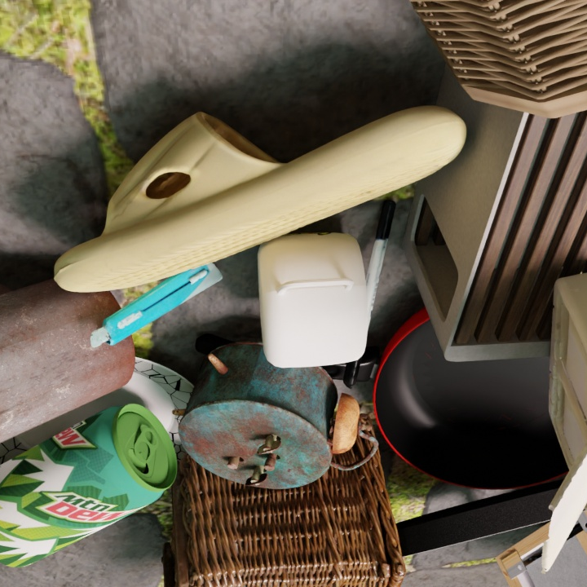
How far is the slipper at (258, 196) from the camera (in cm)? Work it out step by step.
Edge pixels: (53, 279), (460, 118)
True span across the view ≈ 26.7 cm
Apparent span = √((460 − 53)² + (279 − 118)²) = 438 px
Focal length ≈ 750 px
Distance from the camera = focal length × true span ÷ apparent span = 750 × 26.7 ÷ 438 = 45.7 cm
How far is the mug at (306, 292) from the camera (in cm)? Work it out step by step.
Edge pixels: (313, 233), (313, 366)
True span across the view ≈ 9.2 cm
Apparent span = 366 − 233 = 133 px
Distance from the camera = focal length × true span ÷ apparent span = 750 × 9.2 ÷ 133 = 51.9 cm
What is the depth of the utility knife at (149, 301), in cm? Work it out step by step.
Edge pixels: (90, 343), (216, 266)
True span across the view ≈ 9.9 cm
Apparent span = √((216 − 90)² + (343 − 266)²) = 148 px
Distance from the camera = focal length × true span ÷ apparent span = 750 × 9.9 ÷ 148 = 50.2 cm
